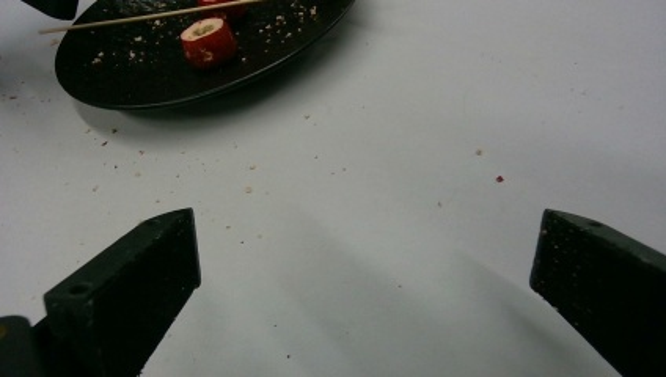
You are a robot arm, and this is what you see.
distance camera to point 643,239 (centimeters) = 11.2
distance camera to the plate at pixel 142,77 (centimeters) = 20.5
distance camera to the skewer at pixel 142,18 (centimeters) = 25.1
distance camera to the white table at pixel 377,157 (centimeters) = 15.4
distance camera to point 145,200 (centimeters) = 16.5
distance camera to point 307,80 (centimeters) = 19.5
